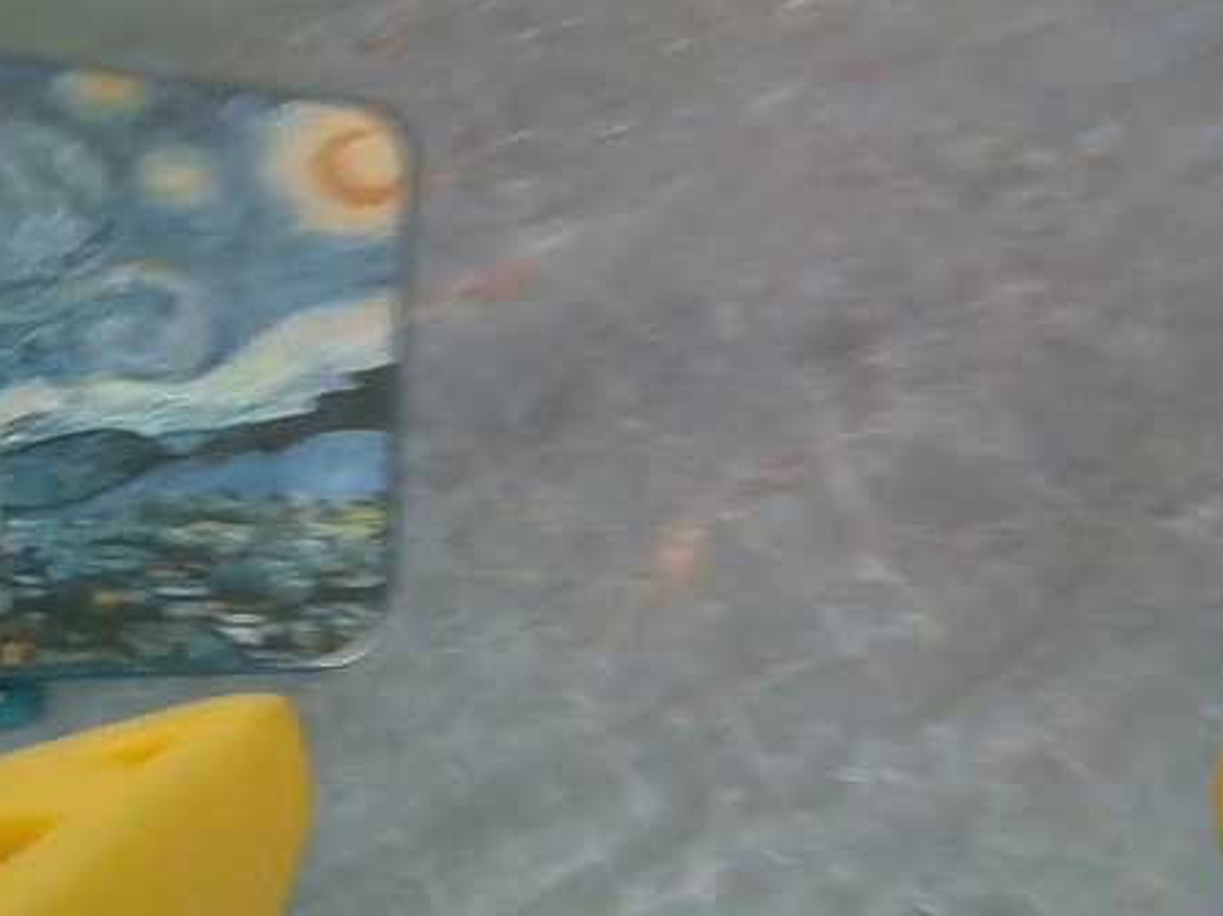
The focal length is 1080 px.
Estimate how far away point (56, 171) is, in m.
0.224
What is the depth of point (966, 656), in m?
0.351
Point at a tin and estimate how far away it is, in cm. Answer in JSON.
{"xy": [130, 374], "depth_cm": 21.8}
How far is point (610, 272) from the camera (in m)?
0.346
